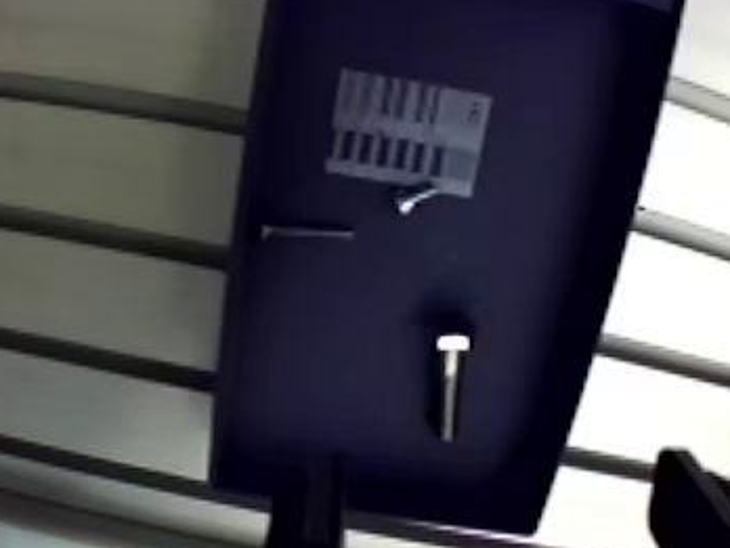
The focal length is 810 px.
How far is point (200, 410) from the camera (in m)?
0.312
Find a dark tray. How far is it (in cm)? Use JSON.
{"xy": [535, 305], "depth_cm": 28.5}
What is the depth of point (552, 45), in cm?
24.5
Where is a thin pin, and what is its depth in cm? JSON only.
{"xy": [307, 232], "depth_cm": 26.8}
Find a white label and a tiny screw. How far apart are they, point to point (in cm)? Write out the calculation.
White label: pixel (408, 129), depth ≈ 25.7 cm
Tiny screw: pixel (416, 198), depth ≈ 26.3 cm
Offset across the image ≈ 2.3 cm
Depth offset = 26.3 − 25.7 = 0.6 cm
Total distance = √(offset across the image² + depth offset²) = √(2.3² + 0.6²) = 2.4 cm
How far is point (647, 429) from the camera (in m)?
0.314
